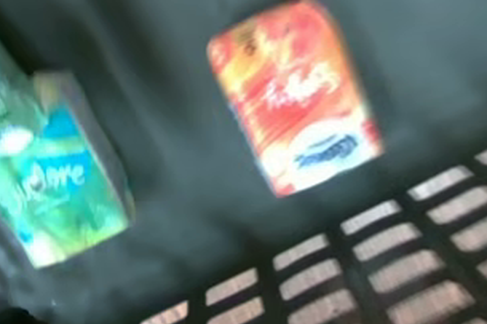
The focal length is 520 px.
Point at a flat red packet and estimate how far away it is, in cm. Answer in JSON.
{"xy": [294, 93], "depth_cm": 21.9}
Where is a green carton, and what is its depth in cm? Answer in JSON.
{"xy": [74, 185], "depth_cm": 22.0}
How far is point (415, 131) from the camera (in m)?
0.256
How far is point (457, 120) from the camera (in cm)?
25.7
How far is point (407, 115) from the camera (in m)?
0.255
